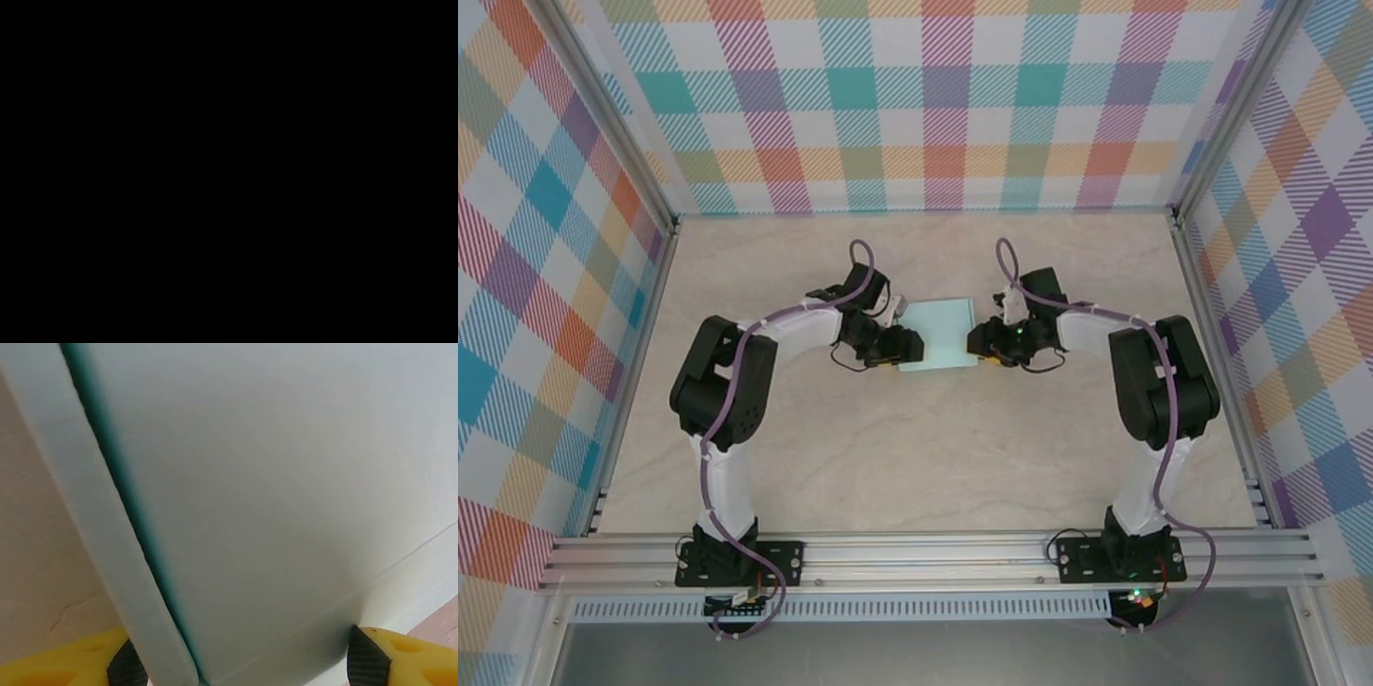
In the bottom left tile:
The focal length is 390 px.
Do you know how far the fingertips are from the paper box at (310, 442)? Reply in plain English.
From the fingertips, the distance to the paper box at (310, 442) comes to 55 millimeters.
